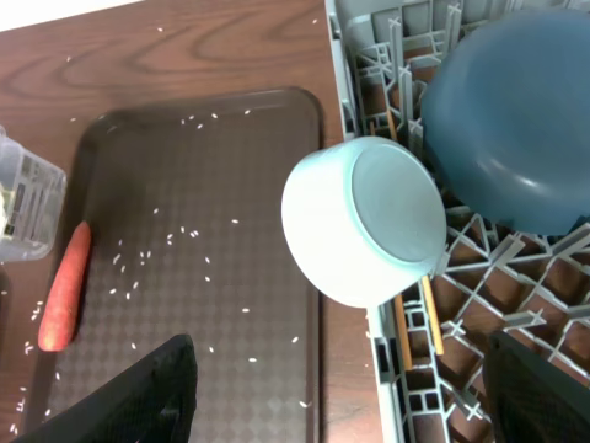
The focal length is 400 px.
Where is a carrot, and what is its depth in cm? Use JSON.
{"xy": [57, 326], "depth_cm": 39.8}
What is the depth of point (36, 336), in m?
0.429
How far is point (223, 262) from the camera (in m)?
0.411
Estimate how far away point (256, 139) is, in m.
0.448
